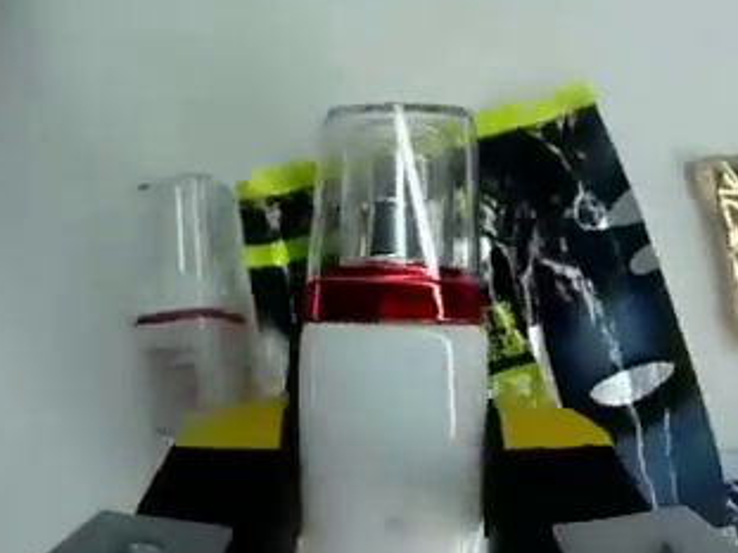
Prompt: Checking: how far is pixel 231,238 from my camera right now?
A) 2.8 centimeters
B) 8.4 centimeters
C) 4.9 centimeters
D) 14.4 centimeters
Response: D) 14.4 centimeters

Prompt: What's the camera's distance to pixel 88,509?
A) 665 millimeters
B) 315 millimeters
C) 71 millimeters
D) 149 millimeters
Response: D) 149 millimeters

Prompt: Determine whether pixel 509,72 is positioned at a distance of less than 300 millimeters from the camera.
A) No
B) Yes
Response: B) Yes

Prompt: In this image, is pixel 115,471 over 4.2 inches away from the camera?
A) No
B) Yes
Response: B) Yes

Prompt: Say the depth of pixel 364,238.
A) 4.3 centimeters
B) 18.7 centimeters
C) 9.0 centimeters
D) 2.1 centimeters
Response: C) 9.0 centimeters

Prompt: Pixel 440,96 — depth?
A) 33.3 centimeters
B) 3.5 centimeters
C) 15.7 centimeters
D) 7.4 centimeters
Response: C) 15.7 centimeters

